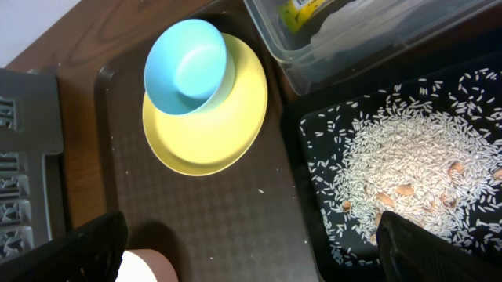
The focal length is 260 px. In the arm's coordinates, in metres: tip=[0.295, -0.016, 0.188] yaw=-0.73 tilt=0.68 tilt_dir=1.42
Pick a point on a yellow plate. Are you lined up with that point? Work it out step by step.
Yellow plate: pixel (199, 142)
Going straight down, the gripper lands at: (321, 194)
Offset right in the picture ≈ -0.152 m
Offset up in the picture ≈ 0.060 m
Picture right, in the arm's axes = (cos(yaw), sin(yaw)) = (cos(-0.73), sin(-0.73)) = (0.745, -0.667)
Picture up, in the arm's axes = (-sin(yaw), cos(yaw)) = (0.667, 0.745)
Move = offset right × picture right + offset up × picture up = -0.152 × (0.745, -0.667) + 0.060 × (0.667, 0.745) = (-0.073, 0.146) m
New position = tip + move = (0.295, -0.016) + (-0.073, 0.146) = (0.222, 0.130) m
Distance to move = √((-0.073)² + 0.146²) = 0.163 m
Lined up (within 0.02 m)? 0.163 ≥ 0.02, so no
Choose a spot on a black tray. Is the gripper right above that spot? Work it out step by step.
Black tray: pixel (380, 78)
Going straight down, the gripper lands at: (321, 194)
Offset right in the picture ≈ 0.062 m
Offset up in the picture ≈ 0.117 m
Picture right, in the arm's axes = (cos(yaw), sin(yaw)) = (cos(-0.73), sin(-0.73)) = (0.745, -0.667)
Picture up, in the arm's axes = (-sin(yaw), cos(yaw)) = (0.667, 0.745)
Move = offset right × picture right + offset up × picture up = 0.062 × (0.745, -0.667) + 0.117 × (0.667, 0.745) = (0.124, 0.046) m
New position = tip + move = (0.295, -0.016) + (0.124, 0.046) = (0.419, 0.030) m
Distance to move = √(0.124² + 0.046²) = 0.132 m
Lined up (within 0.02 m)? 0.132 ≥ 0.02, so no
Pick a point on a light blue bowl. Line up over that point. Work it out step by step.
Light blue bowl: pixel (189, 67)
Going straight down, the gripper lands at: (321, 194)
Offset right in the picture ≈ -0.171 m
Offset up in the picture ≈ 0.164 m
Picture right, in the arm's axes = (cos(yaw), sin(yaw)) = (cos(-0.73), sin(-0.73)) = (0.745, -0.667)
Picture up, in the arm's axes = (-sin(yaw), cos(yaw)) = (0.667, 0.745)
Move = offset right × picture right + offset up × picture up = -0.171 × (0.745, -0.667) + 0.164 × (0.667, 0.745) = (-0.018, 0.236) m
New position = tip + move = (0.295, -0.016) + (-0.018, 0.236) = (0.277, 0.220) m
Distance to move = √((-0.018)² + 0.236²) = 0.237 m
Lined up before moving (within 0.02 m)? 0.237 ≥ 0.02, so no
